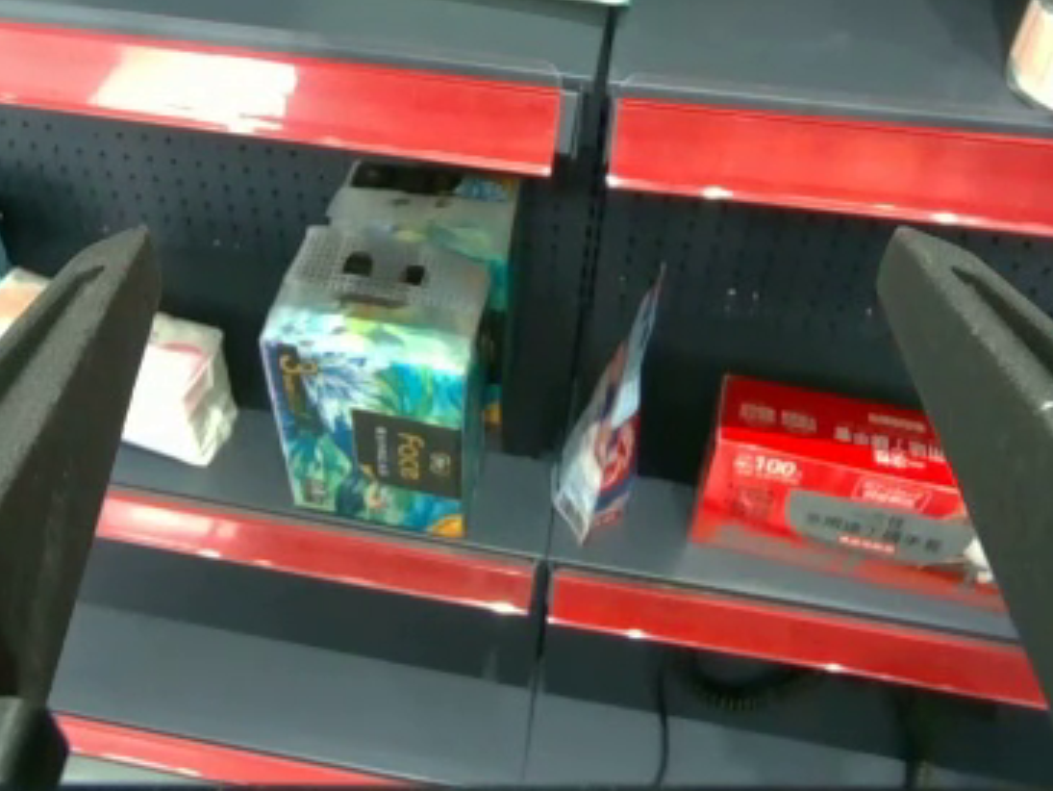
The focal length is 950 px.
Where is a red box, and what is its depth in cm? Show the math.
Position in the image: (832, 480)
Edge pixels: (842, 553), (871, 406)
Apparent size = √((871 - 842)² + (553 - 406)²) = 150 px
Actual size ≈ 11.0 cm
Depth = focal length · actual size / apparent size = 950 · 11.0 / 150 = 69.7 cm
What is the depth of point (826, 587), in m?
0.683
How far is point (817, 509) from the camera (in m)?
0.657
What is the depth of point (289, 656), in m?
1.007
